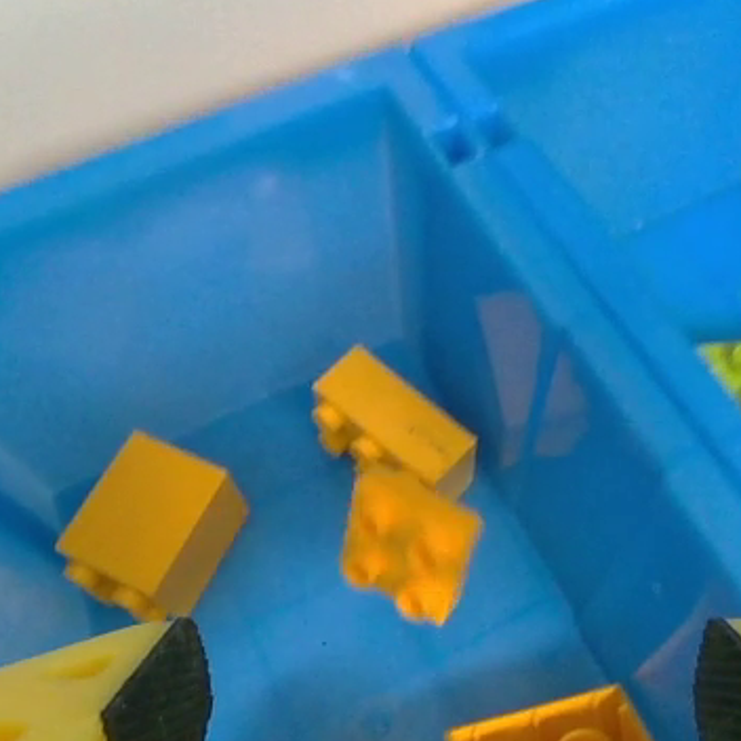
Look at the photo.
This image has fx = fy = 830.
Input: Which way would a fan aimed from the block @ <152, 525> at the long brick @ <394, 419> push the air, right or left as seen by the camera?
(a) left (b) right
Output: (b)
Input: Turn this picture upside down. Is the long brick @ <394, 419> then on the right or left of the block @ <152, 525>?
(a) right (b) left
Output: (b)
